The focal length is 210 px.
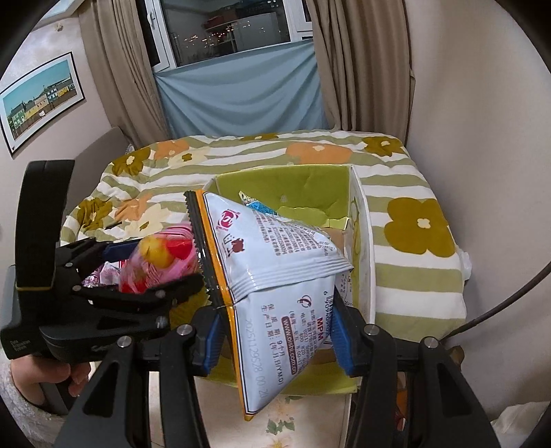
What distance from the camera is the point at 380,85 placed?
0.97 metres

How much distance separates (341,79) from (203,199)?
52.85 inches

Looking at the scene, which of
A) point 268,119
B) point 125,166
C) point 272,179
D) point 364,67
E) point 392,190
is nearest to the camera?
point 272,179

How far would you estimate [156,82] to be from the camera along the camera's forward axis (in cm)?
115.7

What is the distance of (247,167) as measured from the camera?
95.5cm

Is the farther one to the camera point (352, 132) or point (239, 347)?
point (352, 132)

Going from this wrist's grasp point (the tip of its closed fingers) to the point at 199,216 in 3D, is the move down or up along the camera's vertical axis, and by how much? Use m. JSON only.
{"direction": "up", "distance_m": 0.047}

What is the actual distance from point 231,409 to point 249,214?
276 mm

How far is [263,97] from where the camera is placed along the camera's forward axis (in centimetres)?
127.9

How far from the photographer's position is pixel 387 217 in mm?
626

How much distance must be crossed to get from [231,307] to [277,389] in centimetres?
4.8

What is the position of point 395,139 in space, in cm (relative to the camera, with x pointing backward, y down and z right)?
(-99.4, -55.9, 69.3)

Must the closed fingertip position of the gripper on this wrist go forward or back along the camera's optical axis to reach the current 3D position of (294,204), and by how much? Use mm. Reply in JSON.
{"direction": "forward", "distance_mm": 269}

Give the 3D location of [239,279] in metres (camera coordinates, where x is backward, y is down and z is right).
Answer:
(-0.095, 0.020, -0.017)

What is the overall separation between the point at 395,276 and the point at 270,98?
1.39 m

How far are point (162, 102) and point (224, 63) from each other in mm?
628

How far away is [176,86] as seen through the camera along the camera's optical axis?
1.21 metres

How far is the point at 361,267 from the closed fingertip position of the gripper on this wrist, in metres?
0.14

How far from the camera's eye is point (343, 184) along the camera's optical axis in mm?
343

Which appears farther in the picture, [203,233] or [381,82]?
[381,82]

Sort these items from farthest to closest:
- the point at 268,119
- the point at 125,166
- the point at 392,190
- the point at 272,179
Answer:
1. the point at 268,119
2. the point at 125,166
3. the point at 392,190
4. the point at 272,179

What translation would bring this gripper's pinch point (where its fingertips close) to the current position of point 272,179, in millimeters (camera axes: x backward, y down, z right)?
(-241, -138, -9)

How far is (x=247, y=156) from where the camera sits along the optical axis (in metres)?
1.01

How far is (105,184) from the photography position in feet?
3.22

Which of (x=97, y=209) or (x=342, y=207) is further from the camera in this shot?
(x=97, y=209)

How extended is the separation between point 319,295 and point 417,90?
144.4 centimetres

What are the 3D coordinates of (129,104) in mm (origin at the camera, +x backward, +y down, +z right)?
(-1121, -1038, -1162)
